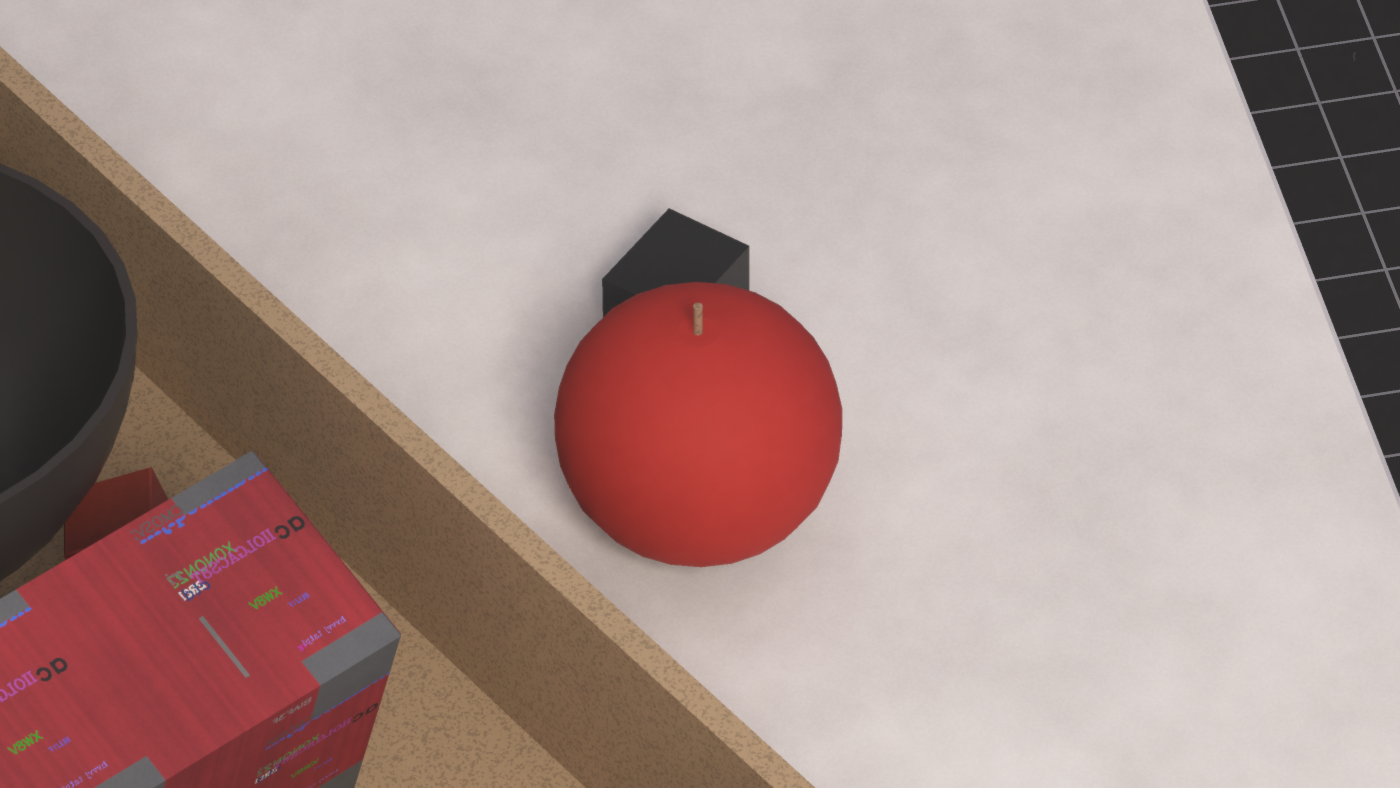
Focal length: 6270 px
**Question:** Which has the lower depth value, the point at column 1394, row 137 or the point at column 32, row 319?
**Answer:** The point at column 32, row 319

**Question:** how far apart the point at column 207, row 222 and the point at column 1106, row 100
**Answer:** 0.27 m

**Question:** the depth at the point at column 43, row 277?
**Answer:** 1.72 m

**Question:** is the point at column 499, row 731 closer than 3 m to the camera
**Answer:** Yes

